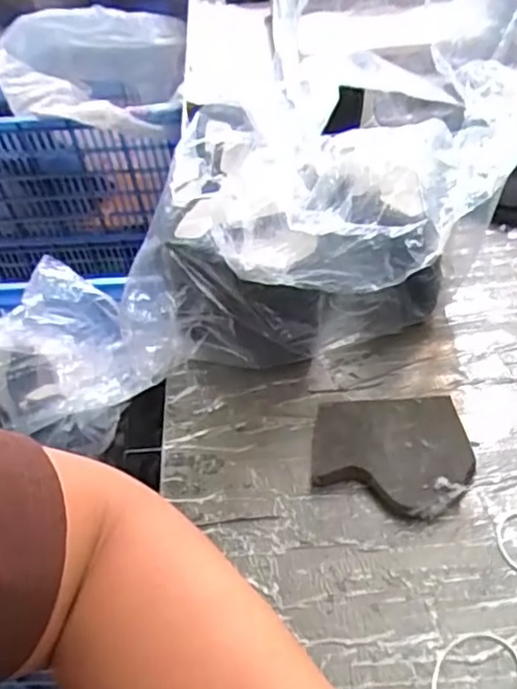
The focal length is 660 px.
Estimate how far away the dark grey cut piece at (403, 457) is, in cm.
46.0
